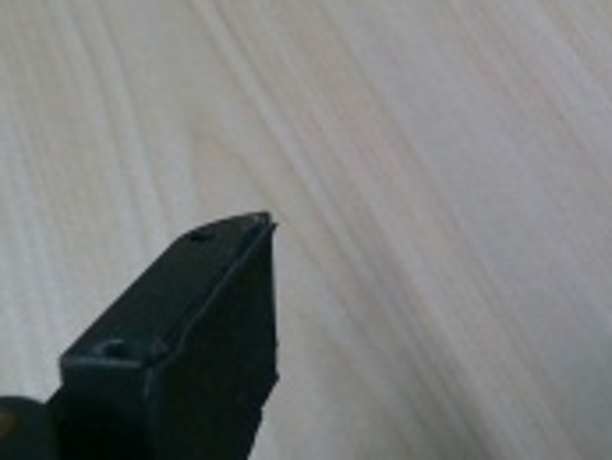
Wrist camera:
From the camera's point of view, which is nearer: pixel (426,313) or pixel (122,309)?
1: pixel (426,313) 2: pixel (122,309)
2: pixel (122,309)
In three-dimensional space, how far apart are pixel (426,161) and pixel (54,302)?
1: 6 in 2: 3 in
2: 3 in
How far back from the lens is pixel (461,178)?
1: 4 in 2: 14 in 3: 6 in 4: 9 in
3: 6 in
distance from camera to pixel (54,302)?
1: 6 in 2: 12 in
1: 6 in
